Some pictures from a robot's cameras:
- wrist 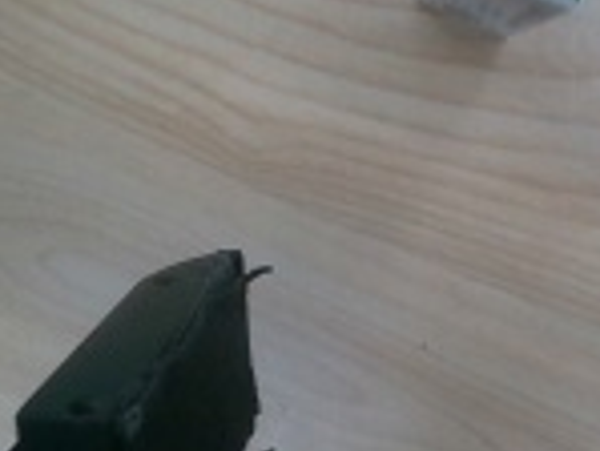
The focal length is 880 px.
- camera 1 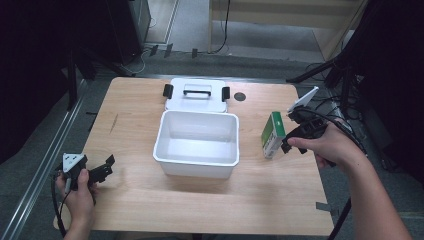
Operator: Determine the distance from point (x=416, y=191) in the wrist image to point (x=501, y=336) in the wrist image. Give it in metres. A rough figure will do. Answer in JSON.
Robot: {"result_m": 0.05}
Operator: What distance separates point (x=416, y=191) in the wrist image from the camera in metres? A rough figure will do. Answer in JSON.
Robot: {"result_m": 0.25}
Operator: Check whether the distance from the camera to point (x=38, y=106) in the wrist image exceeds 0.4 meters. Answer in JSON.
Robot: {"result": false}
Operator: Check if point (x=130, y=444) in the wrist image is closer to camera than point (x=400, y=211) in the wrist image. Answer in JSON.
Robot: {"result": true}
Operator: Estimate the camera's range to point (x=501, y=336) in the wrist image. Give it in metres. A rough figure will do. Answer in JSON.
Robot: {"result_m": 0.25}
